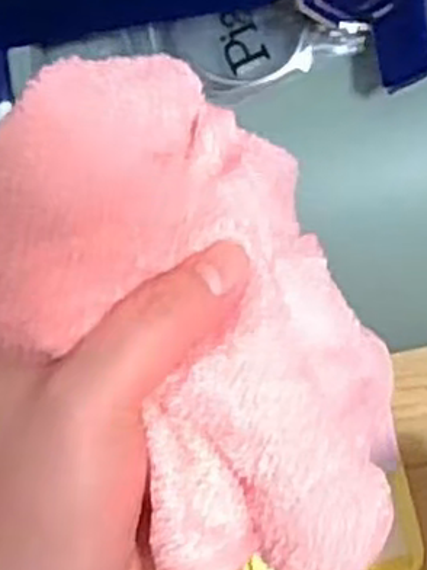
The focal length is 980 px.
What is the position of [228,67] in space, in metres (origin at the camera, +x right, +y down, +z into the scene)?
(0.006, -0.087, 0.385)

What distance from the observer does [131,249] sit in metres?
0.253

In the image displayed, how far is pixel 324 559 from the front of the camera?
0.281m

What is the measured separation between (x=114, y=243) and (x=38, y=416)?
0.047 metres

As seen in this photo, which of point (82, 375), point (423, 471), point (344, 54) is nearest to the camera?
point (82, 375)

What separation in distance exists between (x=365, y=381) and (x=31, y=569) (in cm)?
12.9

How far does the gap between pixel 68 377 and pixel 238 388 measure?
0.144 ft

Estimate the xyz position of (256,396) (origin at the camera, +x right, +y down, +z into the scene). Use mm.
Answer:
(11, 29, 257)

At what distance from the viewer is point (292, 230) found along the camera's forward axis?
303mm

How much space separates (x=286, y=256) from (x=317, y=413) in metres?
0.054

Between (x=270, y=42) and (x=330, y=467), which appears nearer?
(x=330, y=467)

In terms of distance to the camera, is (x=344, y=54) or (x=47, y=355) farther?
(x=344, y=54)

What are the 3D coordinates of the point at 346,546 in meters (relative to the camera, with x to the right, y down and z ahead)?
(0.038, 0.074, 0.283)

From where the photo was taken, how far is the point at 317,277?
0.306 metres

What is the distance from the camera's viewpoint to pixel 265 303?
0.884 feet

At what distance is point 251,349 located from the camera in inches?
10.28

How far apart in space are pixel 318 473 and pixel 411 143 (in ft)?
0.577

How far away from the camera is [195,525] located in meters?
0.255

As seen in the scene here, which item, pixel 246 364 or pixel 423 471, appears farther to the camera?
pixel 423 471

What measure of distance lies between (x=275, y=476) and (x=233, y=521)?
0.016 m

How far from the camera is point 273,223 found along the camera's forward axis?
0.294 metres

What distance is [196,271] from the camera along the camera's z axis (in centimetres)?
26.5

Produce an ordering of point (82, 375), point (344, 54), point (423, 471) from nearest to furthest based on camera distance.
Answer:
point (82, 375)
point (344, 54)
point (423, 471)
